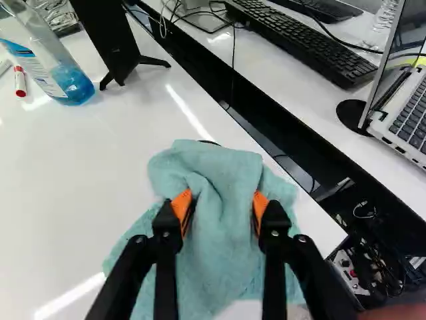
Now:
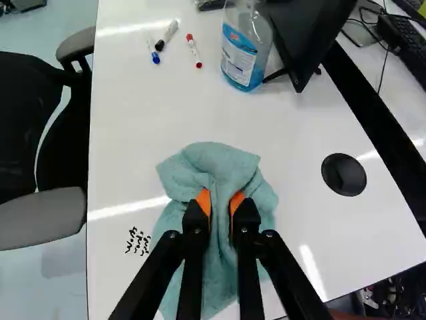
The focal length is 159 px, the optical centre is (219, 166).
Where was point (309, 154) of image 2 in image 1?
[154, 153]
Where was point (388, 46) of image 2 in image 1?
[242, 25]
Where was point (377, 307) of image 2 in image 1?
[368, 293]
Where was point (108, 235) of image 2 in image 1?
out of view
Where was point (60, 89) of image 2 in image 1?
out of view
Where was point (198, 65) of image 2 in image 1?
[20, 94]
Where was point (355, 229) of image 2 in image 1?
hidden
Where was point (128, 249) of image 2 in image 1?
out of view
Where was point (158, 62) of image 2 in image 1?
out of view
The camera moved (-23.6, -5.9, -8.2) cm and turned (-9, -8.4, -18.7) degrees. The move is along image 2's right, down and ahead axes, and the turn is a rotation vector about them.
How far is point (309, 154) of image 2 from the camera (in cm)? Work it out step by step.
Match in image 1: (154, 153)
Lens distortion: small
Corrected for the turn = (154, 153) rotated by (9, 8.4, 18.7) degrees = (189, 112)
Disparity in x = 189 - 309 = -120 px
Pixels from centre = 189 - 219 = -30 px
Depth = (focal length * move right - pixels from centre * move ahead) / disparity = (159 * (-23.6) - (-30) * (-8.2)) / (-120) = (-3752.4 - 246) / (-120) = -3998.4 / (-120) = 33.3 cm
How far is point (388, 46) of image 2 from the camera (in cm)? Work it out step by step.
Match in image 1: (242, 25)
Lens distortion: too large to triangulate
Estimated depth ~ 43.5 cm
